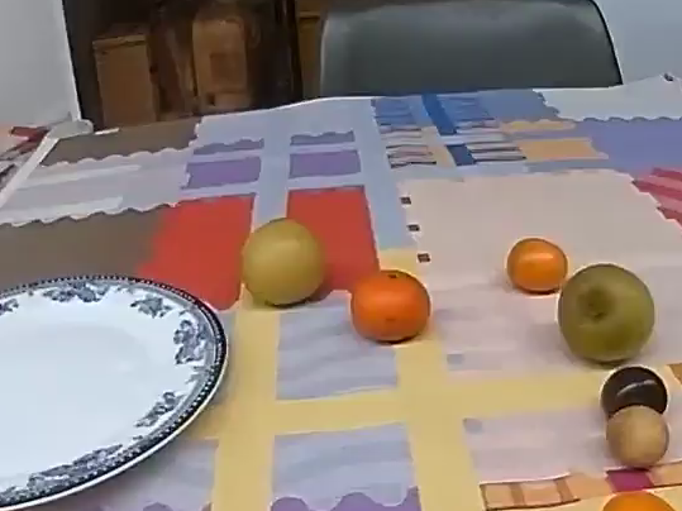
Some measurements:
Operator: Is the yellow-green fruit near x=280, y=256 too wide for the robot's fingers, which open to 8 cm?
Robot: No
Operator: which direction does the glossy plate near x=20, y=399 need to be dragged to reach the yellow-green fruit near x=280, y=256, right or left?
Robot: Right
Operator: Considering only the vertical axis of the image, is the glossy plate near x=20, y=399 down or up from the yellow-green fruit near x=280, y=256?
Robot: Down
